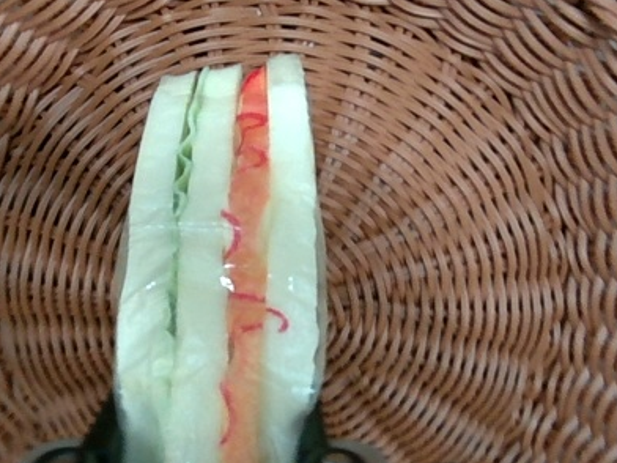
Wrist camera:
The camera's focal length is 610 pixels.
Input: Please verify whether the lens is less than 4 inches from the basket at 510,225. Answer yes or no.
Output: no
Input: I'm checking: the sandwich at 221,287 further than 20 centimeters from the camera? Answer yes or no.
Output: no
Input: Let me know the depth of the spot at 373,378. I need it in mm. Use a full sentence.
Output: Seen from the camera, the spot at 373,378 lies at a depth of 239 millimeters.
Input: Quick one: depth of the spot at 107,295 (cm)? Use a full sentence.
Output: In camera coordinates, the spot at 107,295 has a depth of 22.6 centimeters.
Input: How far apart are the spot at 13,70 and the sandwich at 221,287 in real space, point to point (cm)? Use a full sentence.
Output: The real-world distance between the spot at 13,70 and the sandwich at 221,287 is approximately 11.4 centimeters.
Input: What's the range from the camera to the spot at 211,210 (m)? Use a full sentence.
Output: In this image, the depth of the spot at 211,210 is roughly 0.152 meters.
